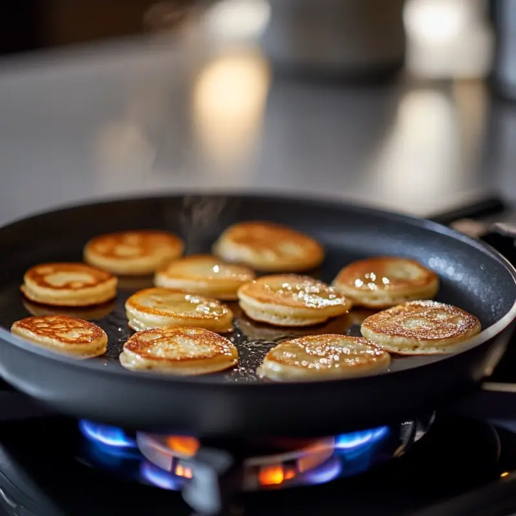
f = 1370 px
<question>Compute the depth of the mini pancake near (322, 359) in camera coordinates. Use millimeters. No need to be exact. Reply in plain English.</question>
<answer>The depth is 687 mm.</answer>
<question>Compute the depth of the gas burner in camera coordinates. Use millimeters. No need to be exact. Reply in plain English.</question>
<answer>The depth is 662 mm.</answer>
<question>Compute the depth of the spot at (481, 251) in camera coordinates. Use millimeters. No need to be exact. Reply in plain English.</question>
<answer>The depth is 810 mm.</answer>
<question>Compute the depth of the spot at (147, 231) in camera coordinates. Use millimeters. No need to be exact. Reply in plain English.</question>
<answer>The depth is 899 mm.</answer>
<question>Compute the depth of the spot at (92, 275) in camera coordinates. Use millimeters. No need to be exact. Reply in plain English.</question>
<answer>The depth is 819 mm.</answer>
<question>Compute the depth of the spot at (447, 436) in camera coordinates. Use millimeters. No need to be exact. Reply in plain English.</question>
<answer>The depth is 699 mm.</answer>
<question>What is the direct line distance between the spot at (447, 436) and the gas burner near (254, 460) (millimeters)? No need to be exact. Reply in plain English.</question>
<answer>105 mm</answer>
